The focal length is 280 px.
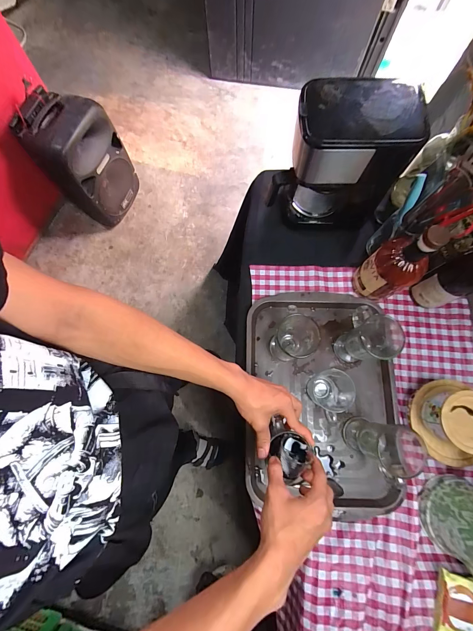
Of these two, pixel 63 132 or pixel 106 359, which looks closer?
pixel 106 359

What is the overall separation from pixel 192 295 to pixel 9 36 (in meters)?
1.009

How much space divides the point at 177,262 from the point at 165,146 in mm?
660

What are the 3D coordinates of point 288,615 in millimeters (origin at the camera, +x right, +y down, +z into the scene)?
(96, 554, 510)

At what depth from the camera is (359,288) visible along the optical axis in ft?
1.985

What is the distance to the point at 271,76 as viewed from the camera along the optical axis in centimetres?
154.8

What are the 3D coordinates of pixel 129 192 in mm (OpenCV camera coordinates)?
(-515, -587, 1324)

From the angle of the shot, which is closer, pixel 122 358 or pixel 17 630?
pixel 122 358

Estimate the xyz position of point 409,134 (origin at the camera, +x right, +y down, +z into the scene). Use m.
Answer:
(0.268, -0.280, 0.428)

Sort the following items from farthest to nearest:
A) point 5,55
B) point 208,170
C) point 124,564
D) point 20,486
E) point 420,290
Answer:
point 208,170, point 5,55, point 420,290, point 124,564, point 20,486

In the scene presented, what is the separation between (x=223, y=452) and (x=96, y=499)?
0.943 meters

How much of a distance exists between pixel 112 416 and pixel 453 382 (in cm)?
60.3

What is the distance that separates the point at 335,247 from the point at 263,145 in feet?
3.616

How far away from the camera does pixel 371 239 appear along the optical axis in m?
0.637

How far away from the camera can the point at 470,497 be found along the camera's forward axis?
453 mm

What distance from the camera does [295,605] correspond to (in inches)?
18.89

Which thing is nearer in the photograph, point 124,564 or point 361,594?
point 124,564

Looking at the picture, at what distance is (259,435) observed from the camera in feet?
1.357

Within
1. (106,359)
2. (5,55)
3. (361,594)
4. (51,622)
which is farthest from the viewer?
(51,622)

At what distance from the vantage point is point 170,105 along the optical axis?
1498mm

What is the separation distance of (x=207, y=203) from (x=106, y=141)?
0.517 meters

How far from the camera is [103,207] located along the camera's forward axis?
1195 mm

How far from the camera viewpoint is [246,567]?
0.964 feet
